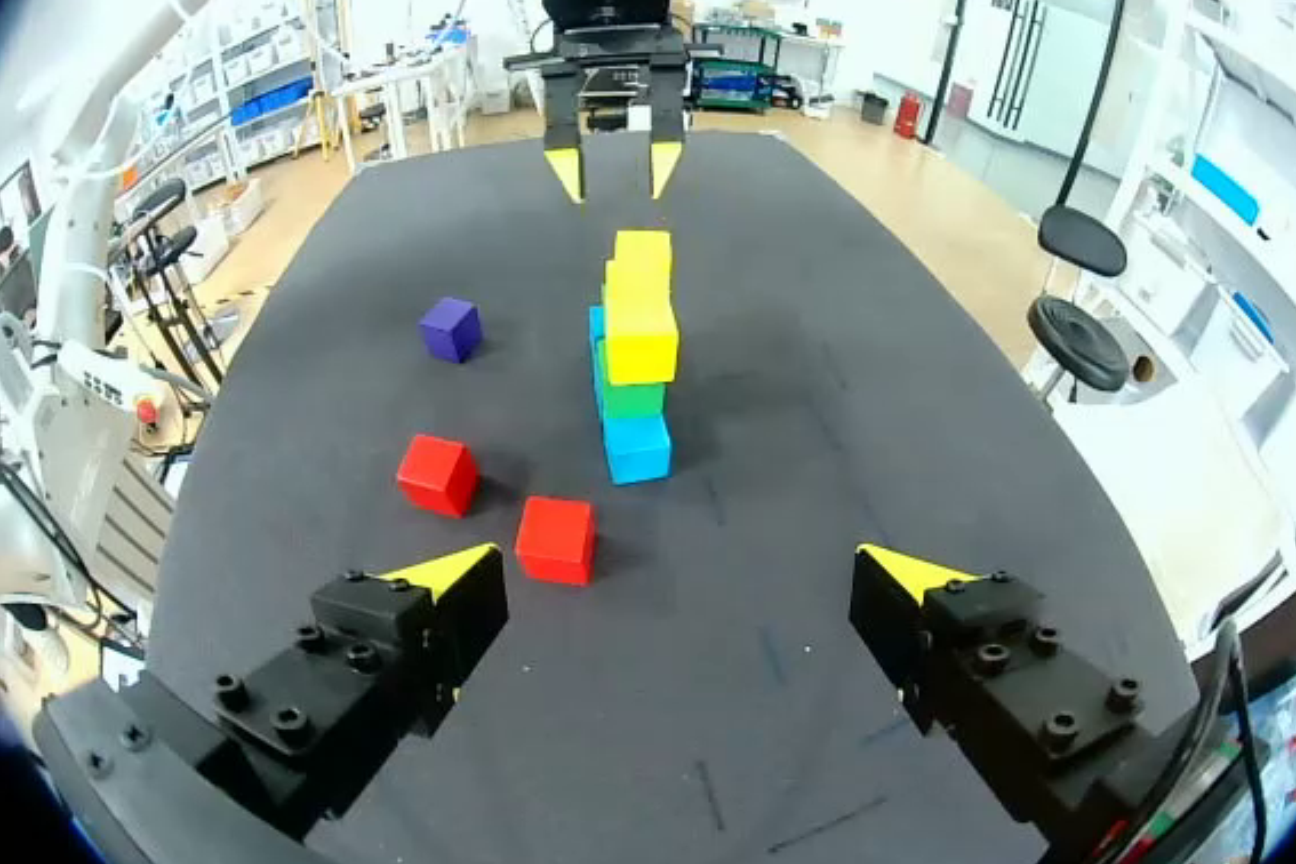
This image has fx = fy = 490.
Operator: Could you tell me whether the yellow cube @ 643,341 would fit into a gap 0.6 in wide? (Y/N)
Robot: N
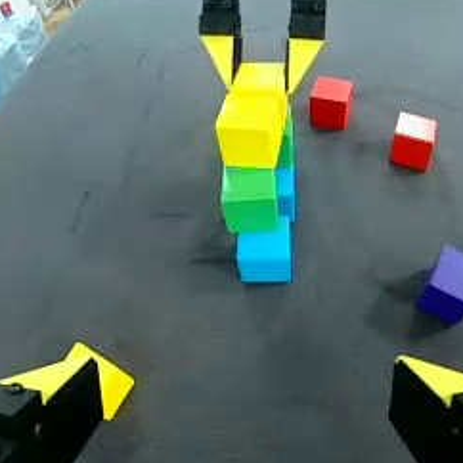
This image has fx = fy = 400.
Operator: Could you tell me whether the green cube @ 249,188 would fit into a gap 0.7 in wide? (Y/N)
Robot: N
